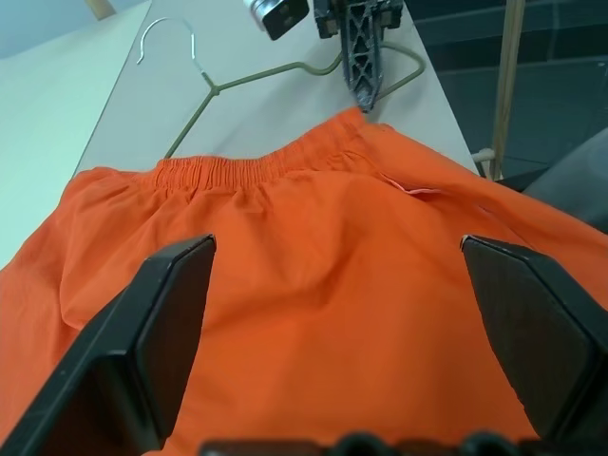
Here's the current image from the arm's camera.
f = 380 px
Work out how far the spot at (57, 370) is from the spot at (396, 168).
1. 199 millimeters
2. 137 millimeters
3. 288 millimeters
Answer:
1
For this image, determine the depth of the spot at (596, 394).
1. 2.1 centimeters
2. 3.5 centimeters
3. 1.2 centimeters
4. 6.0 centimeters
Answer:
4
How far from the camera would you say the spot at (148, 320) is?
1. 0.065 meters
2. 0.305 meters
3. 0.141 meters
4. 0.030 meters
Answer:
1
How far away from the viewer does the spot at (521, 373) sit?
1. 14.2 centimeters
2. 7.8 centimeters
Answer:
2
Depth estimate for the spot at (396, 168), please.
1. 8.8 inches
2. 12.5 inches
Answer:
1
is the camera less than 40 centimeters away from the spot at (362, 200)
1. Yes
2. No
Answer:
1
